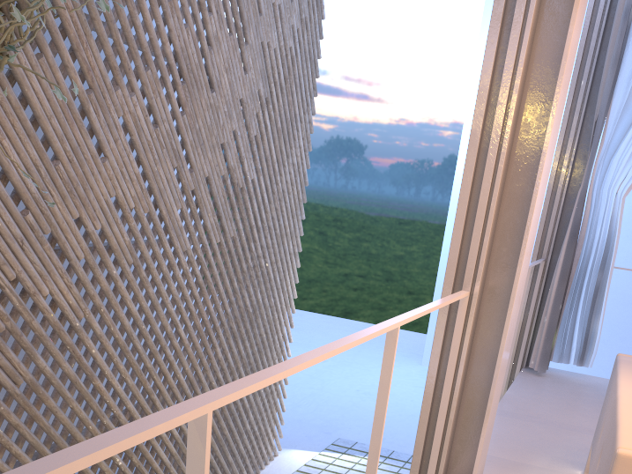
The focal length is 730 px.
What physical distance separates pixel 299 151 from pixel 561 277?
2552 mm

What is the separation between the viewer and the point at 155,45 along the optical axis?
337 cm

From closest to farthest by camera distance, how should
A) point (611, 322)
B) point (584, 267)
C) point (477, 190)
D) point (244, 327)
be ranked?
1. point (477, 190)
2. point (584, 267)
3. point (244, 327)
4. point (611, 322)

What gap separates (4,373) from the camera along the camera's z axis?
2.48 metres

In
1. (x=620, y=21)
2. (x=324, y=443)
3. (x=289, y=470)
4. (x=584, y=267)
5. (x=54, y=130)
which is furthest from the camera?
(x=324, y=443)

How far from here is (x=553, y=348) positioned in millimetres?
3297

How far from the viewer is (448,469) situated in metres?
1.70

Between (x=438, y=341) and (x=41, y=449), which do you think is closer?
(x=438, y=341)

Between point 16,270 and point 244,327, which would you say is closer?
point 16,270

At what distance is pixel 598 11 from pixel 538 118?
1904mm

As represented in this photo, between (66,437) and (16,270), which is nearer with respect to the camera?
(16,270)

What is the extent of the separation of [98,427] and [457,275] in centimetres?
211

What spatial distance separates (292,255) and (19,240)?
10.1ft

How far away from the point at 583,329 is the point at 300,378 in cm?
542

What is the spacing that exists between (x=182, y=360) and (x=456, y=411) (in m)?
2.40

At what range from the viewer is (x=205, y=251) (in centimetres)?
403

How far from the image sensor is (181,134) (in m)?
3.67

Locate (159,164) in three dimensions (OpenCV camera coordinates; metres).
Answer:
(-0.66, -0.28, 3.44)

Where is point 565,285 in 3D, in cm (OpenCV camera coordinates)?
(106, 19, 321)

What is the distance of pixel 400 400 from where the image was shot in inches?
313

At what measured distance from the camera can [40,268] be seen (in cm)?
263

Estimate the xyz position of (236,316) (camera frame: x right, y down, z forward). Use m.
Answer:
(-0.48, 0.46, 4.53)

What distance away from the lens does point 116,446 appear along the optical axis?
1.49ft
